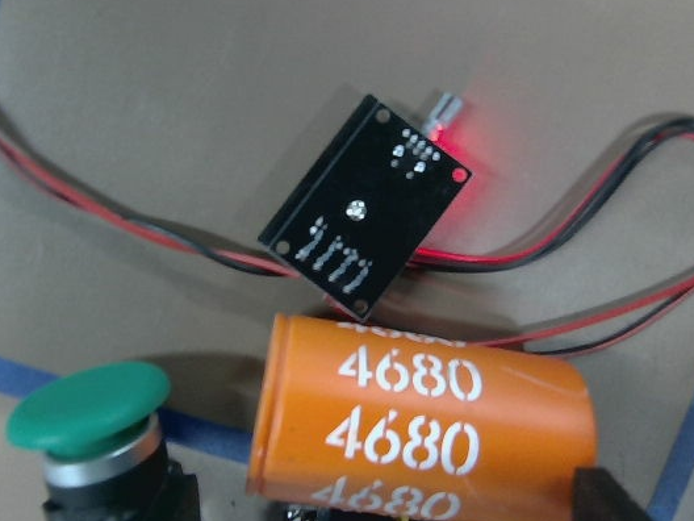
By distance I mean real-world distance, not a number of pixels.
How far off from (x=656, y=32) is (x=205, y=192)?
0.457 ft

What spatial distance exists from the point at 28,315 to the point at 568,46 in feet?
0.569

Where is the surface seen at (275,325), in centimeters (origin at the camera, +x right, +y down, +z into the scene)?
(-1.8, 1.6, 15.2)

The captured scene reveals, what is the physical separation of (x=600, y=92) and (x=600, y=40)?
15 mm

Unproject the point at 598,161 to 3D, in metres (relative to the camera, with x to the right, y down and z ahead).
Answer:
(0.075, -0.030, 0.182)

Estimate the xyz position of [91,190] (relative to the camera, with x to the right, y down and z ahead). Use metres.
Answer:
(-0.072, -0.020, 0.169)

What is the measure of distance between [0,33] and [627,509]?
191mm

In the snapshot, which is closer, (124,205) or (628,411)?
(124,205)

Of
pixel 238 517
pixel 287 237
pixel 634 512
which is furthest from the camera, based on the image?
pixel 238 517

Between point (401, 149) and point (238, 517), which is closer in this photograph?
point (401, 149)

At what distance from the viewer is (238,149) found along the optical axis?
6.76 inches

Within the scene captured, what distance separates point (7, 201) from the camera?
0.548 ft

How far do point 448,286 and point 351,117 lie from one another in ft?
0.190

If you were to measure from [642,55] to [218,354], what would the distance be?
152 millimetres

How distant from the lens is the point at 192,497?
14.3 centimetres

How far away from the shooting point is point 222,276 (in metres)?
0.176

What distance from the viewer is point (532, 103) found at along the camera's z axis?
0.179 metres

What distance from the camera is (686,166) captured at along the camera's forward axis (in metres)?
0.185

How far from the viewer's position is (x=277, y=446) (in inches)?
5.44

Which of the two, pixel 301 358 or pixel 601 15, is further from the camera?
pixel 601 15

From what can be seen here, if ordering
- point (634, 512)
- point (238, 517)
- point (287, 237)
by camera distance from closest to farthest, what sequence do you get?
point (634, 512)
point (287, 237)
point (238, 517)

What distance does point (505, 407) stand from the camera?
14.5 cm

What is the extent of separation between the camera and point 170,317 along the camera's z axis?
17.6 cm
